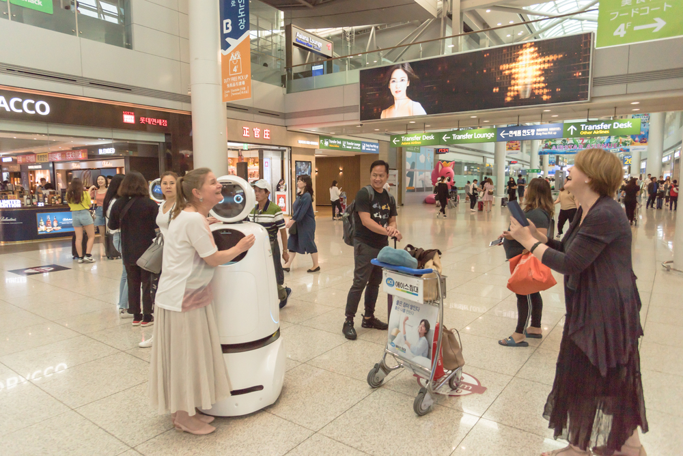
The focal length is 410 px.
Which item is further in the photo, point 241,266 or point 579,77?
point 579,77

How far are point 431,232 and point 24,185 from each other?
35.0 ft

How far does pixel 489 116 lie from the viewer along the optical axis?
12016mm

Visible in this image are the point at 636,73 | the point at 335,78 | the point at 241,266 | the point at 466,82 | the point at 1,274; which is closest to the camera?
the point at 241,266

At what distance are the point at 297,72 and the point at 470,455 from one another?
13916mm

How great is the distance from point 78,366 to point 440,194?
47.9ft

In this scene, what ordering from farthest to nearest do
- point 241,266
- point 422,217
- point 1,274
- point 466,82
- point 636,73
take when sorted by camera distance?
point 422,217, point 466,82, point 636,73, point 1,274, point 241,266

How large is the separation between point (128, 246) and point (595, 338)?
3.95 m

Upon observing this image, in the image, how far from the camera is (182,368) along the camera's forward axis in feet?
7.47

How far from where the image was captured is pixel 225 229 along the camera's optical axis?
2.61m

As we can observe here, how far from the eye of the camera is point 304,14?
15055 millimetres

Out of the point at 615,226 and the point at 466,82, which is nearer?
the point at 615,226

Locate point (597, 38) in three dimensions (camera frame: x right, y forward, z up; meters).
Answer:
(3.85, 6.18, 2.84)

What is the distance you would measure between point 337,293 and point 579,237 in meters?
3.89

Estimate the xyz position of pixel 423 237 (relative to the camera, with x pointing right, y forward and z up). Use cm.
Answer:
(209, 1046, -25)

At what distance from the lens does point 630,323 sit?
71.9 inches

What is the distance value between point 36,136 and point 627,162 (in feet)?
168

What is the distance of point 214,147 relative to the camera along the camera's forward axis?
29.9 feet

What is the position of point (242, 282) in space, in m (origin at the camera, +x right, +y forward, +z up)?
(-0.61, 2.52, -0.33)

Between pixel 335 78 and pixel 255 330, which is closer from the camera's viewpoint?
pixel 255 330

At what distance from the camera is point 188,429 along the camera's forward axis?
7.82 feet

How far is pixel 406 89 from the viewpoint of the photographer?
37.7 feet

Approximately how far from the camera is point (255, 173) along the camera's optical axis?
14195 mm
